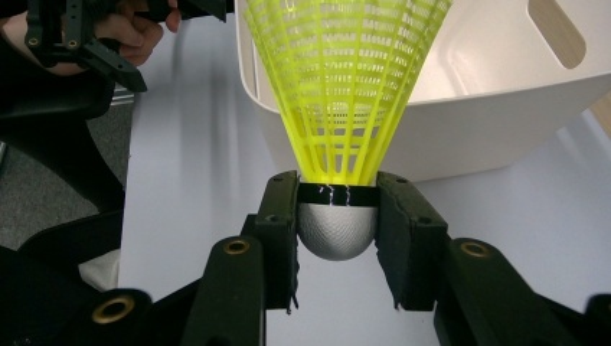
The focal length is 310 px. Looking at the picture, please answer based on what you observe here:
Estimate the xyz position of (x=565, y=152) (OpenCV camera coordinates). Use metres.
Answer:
(0.270, -0.021, 0.322)

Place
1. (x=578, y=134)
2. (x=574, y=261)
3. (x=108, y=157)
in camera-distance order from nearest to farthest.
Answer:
(x=574, y=261) < (x=578, y=134) < (x=108, y=157)

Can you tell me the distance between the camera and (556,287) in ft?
0.876

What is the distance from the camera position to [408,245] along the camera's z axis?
0.238 feet

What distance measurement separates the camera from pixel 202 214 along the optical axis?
1.008 feet

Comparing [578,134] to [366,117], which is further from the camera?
[578,134]

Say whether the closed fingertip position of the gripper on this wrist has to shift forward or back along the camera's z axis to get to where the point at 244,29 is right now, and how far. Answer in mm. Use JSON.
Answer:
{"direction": "forward", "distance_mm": 108}

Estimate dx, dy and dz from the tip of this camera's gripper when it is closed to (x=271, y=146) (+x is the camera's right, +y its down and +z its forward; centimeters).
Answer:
(-3.3, -2.6, 11.3)

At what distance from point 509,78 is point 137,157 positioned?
395 millimetres

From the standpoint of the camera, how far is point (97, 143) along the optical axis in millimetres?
1117

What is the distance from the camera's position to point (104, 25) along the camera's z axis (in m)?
0.253

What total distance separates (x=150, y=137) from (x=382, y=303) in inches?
11.49

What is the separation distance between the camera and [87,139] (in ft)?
1.306

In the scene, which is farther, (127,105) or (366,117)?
(127,105)

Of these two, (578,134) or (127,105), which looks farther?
(127,105)

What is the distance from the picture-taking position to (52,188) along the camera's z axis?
1.042 metres

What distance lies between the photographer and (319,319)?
263mm

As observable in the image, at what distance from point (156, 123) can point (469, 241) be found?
35.7 centimetres

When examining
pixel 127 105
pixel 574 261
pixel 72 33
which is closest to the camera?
pixel 72 33

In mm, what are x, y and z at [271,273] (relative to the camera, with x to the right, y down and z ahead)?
(-8, 24, 74)

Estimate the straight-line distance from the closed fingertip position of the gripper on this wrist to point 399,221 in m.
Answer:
0.038

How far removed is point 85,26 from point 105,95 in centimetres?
11.4

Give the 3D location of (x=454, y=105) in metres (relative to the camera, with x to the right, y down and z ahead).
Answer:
(0.086, -0.038, 0.179)

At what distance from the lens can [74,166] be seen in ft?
1.383

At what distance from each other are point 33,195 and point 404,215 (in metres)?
1.334

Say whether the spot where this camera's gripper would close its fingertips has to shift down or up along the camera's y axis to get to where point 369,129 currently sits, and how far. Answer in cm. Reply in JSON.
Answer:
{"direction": "up", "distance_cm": 1.9}

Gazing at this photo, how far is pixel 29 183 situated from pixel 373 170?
1351 millimetres
